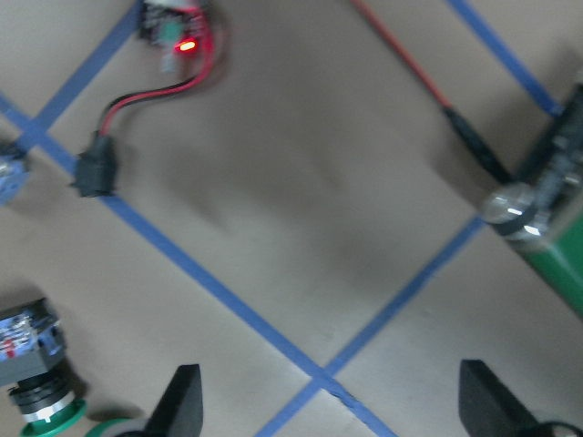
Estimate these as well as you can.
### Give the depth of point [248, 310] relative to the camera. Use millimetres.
263 millimetres

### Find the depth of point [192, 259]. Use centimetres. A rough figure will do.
26 centimetres

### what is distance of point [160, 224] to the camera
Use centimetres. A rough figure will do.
25 centimetres

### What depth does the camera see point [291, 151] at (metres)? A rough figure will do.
0.25 metres

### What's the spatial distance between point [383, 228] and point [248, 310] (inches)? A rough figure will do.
4 inches

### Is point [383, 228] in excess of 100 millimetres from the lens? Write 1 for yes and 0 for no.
1

